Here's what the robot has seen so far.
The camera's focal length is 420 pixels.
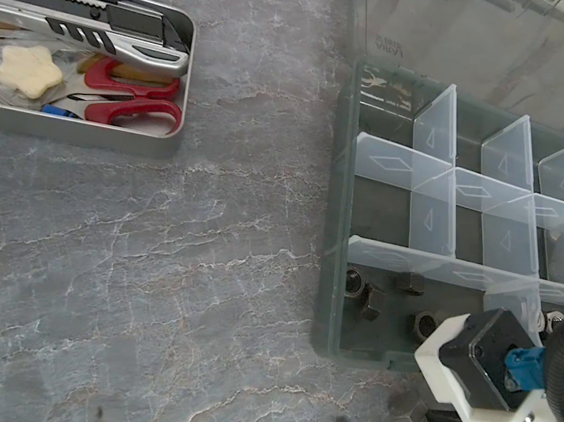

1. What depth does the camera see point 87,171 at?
Estimated at 26.2 cm.
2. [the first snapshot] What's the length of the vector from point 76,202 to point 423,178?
~22.5 cm
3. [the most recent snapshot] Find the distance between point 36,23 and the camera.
Roughly 25.5 cm from the viewpoint.
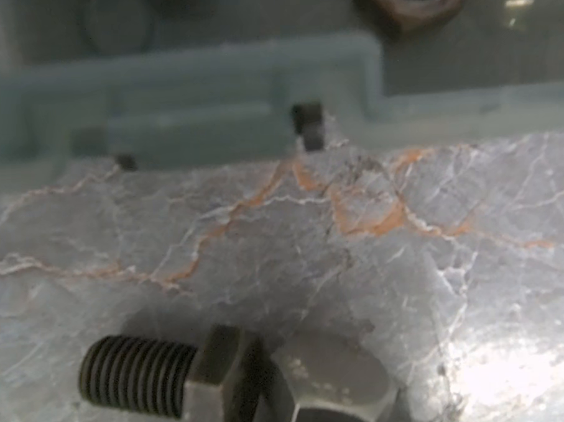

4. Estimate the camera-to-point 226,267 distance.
Estimated at 9.1 cm.
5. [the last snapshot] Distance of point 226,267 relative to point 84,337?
Looks like 3.4 cm.
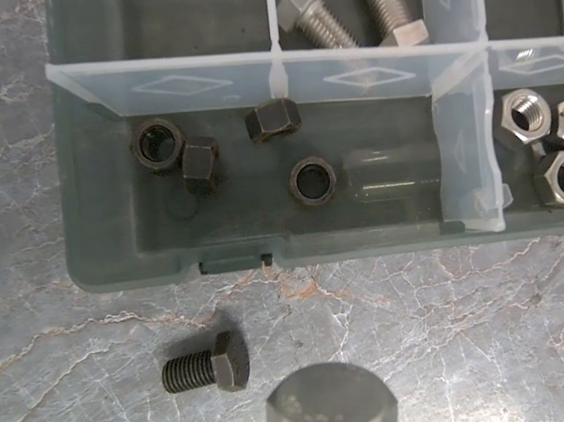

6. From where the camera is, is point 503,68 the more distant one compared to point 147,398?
no
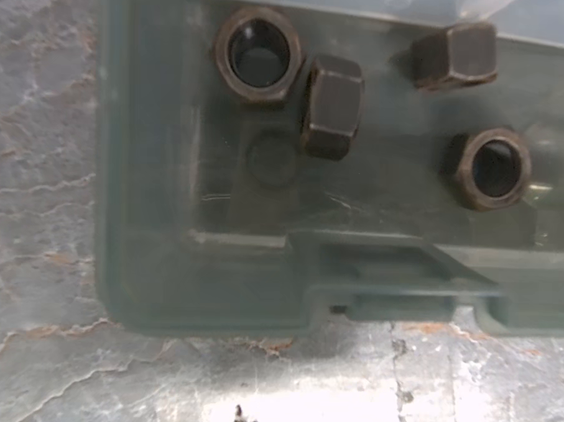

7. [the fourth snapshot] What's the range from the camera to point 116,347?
About 11.9 cm from the camera.
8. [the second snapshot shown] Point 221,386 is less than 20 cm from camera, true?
yes
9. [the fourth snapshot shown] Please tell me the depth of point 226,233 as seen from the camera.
The depth is 11.2 cm.
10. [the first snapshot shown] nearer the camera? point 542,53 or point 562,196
Point 562,196 is closer to the camera.
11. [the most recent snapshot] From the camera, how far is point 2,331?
I'd say 11.7 cm.
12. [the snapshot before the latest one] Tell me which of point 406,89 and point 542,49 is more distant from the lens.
Point 406,89 is farther.
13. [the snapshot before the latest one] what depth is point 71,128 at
15.5 cm from the camera.
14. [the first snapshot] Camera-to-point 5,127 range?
I'd say 24.9 cm.
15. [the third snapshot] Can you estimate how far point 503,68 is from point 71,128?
Approximately 16.2 cm.
